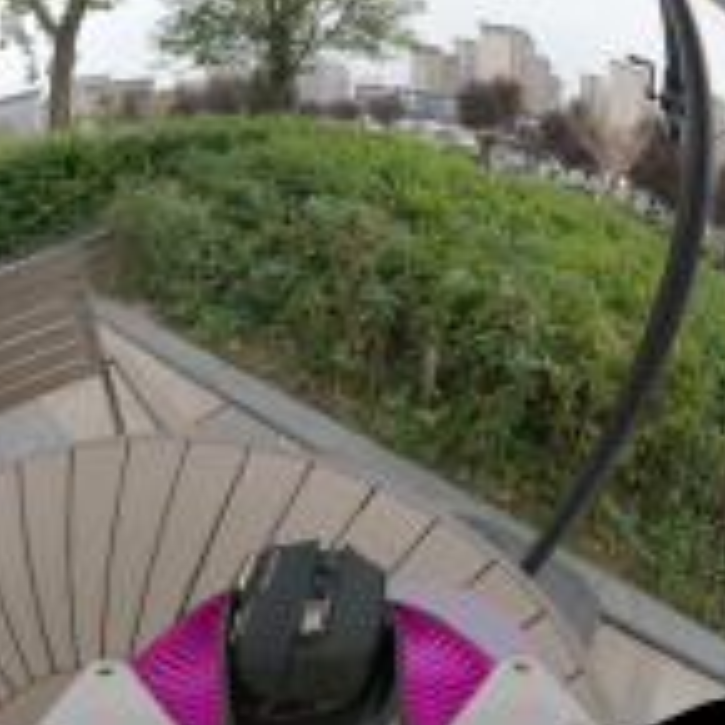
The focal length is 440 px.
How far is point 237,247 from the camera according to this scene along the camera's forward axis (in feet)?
7.170

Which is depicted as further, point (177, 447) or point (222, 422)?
point (222, 422)

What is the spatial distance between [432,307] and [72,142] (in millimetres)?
2842

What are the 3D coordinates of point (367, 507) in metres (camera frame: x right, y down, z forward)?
(0.007, 0.142, 0.417)

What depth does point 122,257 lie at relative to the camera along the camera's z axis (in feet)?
7.895

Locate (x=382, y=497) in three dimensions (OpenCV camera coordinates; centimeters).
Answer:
(2.2, 13.6, 43.2)

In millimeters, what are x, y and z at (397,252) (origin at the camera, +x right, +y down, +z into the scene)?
(146, -446, 1726)

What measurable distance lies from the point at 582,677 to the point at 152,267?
256.4 centimetres

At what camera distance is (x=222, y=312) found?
2.150 m

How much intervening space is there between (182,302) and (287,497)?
1.996 meters

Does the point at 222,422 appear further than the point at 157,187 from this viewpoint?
No

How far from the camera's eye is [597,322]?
1.254 meters

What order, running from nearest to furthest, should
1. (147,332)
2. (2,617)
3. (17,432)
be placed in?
1. (2,617)
2. (17,432)
3. (147,332)

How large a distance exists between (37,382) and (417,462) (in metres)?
1.258

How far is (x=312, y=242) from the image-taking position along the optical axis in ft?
6.322

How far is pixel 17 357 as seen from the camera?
0.710 m

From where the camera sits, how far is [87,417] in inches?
61.94

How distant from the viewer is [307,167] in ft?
8.048

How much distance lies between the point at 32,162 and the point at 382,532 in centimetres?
330.5

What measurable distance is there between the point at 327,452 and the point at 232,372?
63.3 centimetres

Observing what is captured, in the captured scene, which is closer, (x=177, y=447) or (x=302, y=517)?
(x=302, y=517)

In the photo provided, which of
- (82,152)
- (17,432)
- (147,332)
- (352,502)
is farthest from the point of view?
(82,152)

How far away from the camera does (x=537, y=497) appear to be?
1.420 metres
